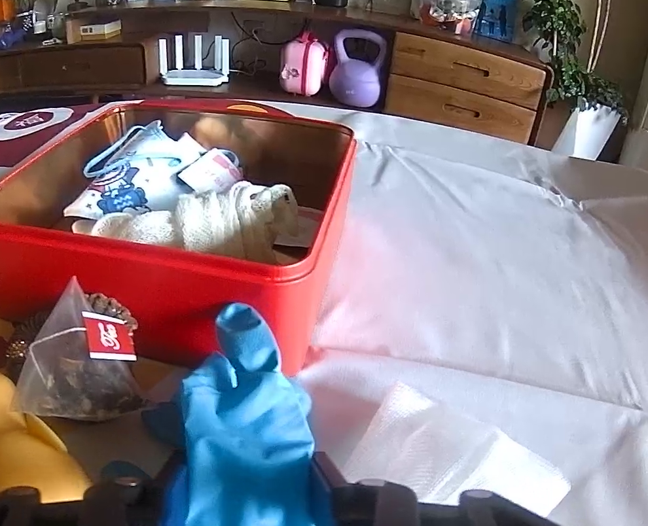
the spot at pixel [39, 203] rearward offset from the spot at pixel [456, 481]: 4.2 inches
range delta the spot at pixel [21, 91] minus the spot at pixel [548, 153]: 44.5 inches
the spot at pixel [584, 440] depth from viewpoint: 8.3 inches
the spot at pixel [548, 153] to the spot at pixel [39, 203] dist: 21.3 inches
the spot at pixel [27, 14] observed depth: 67.2 inches
camera range to the spot at pixel [213, 200]: 9.5 inches
